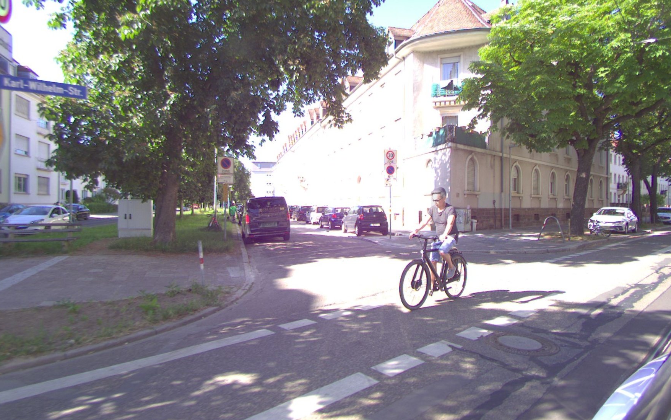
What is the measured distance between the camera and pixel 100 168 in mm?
10403

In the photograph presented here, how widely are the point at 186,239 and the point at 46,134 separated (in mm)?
4472

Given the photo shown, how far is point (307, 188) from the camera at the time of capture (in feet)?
167

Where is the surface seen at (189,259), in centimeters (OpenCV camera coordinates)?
(-390, 128, 1007)

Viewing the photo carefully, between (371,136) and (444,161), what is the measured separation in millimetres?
10957

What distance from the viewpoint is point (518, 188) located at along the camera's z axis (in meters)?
23.5

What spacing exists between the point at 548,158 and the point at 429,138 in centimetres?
1108

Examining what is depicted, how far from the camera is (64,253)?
9915 mm

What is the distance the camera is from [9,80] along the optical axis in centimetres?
394

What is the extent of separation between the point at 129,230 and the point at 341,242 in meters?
7.98

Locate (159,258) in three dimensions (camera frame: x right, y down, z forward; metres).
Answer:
(-4.67, 1.25, 9.97)

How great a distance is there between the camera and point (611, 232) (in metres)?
21.0

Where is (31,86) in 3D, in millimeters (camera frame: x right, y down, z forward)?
(-3378, -1316, 4093)

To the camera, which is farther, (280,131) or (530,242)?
(530,242)

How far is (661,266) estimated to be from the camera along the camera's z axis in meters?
9.60

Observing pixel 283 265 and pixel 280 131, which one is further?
pixel 280 131

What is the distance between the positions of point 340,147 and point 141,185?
26855mm

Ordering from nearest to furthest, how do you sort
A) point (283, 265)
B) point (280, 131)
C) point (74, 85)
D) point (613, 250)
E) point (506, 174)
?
point (74, 85), point (283, 265), point (280, 131), point (613, 250), point (506, 174)

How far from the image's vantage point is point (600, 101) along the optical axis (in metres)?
16.8

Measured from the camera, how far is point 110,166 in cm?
916

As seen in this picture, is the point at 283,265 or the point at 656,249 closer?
the point at 283,265

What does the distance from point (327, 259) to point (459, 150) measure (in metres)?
10.7

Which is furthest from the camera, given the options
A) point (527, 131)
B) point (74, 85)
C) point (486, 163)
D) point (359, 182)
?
point (359, 182)
